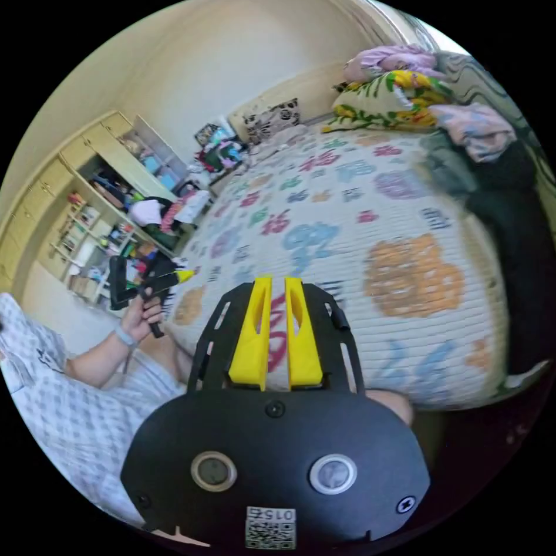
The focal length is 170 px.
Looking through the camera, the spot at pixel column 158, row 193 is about 2.114 metres away.
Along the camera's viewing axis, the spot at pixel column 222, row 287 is 0.553 metres out.
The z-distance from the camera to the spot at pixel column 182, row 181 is 2.496 metres.
